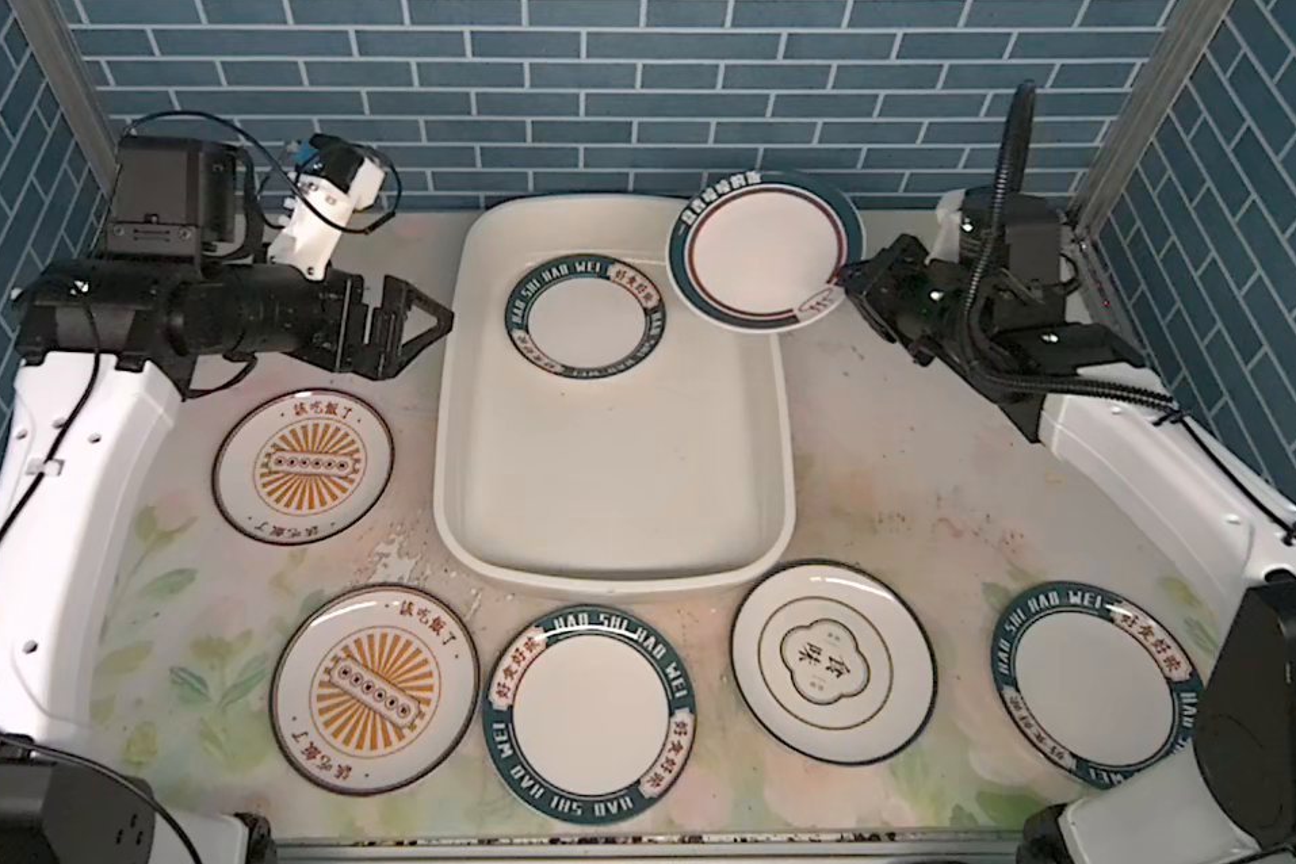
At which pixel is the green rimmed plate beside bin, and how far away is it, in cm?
(582, 316), 112.2 cm
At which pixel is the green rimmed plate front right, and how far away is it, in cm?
(1101, 687), 87.2 cm
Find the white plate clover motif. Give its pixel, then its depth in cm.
(832, 662), 88.1 cm
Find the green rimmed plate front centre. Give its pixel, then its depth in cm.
(589, 715), 84.8 cm
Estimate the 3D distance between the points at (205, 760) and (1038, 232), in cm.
77.2
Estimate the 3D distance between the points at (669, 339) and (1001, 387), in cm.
49.2
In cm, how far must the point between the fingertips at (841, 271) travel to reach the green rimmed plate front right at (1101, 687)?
42.8
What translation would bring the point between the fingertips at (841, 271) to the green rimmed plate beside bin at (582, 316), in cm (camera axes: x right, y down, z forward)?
-22.8, 4.2, 23.7
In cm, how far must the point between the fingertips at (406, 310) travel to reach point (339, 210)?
10.9
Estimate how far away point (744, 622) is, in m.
0.890
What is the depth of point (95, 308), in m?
0.492
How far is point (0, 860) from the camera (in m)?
0.395
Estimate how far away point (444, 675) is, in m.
0.873
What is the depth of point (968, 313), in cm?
67.8
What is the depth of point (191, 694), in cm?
86.9
